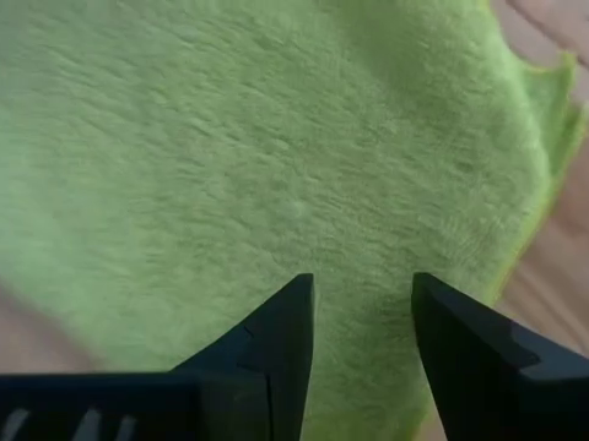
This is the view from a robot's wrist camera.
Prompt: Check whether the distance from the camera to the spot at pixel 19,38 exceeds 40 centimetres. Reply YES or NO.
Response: NO

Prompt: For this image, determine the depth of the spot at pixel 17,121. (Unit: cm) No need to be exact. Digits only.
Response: 16

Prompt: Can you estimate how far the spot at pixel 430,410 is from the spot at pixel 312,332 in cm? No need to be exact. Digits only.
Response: 5

